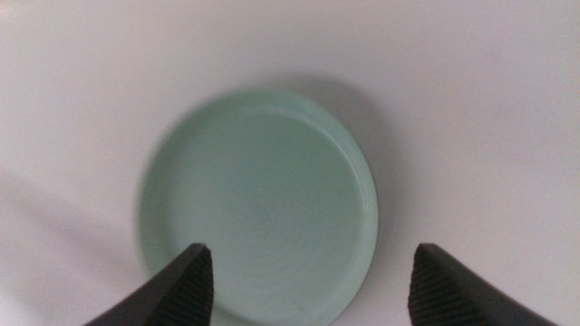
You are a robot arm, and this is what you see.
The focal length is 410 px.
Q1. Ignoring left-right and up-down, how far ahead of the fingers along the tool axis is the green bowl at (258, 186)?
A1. Around 0.182 m.

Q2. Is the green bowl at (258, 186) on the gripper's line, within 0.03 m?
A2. No.

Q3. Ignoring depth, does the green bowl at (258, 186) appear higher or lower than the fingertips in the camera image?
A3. Higher.

